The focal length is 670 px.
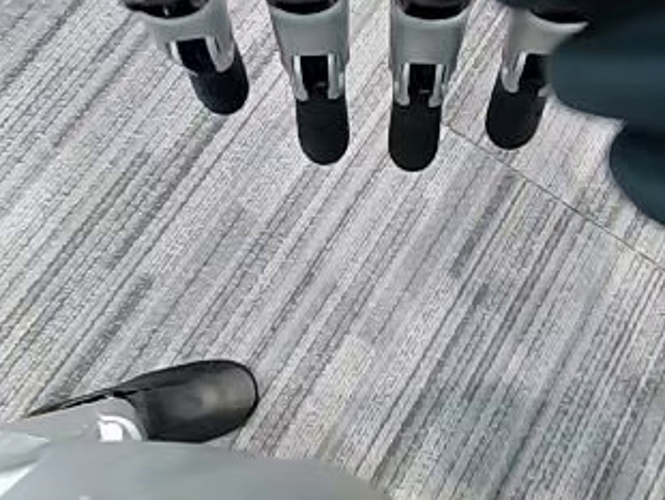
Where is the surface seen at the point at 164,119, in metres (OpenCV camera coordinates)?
(-0.144, -0.113, 0.591)

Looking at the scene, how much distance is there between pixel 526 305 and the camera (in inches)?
23.29

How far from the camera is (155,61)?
597 millimetres

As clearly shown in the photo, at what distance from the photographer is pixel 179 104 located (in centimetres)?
59.4

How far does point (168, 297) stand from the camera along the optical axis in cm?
56.9

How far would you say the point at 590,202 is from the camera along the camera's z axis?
0.61m

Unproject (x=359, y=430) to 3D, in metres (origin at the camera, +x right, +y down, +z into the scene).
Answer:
(0.023, 0.151, 0.560)

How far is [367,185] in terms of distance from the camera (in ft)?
1.96

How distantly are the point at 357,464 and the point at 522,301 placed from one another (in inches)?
7.97

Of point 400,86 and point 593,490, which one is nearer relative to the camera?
point 400,86

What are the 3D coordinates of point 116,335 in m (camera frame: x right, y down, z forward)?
(-0.173, 0.070, 0.562)

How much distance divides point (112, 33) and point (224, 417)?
13.48 inches

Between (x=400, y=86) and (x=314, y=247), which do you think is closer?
(x=400, y=86)

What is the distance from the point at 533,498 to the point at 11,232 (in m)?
0.49

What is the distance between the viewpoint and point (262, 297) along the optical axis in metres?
0.57

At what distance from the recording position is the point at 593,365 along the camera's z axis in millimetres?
588

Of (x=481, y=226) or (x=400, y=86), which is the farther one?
(x=481, y=226)

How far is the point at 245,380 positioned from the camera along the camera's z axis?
0.55 m

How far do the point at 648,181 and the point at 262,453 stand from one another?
50.5 centimetres

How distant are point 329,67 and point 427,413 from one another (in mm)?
427

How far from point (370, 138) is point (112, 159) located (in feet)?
0.73
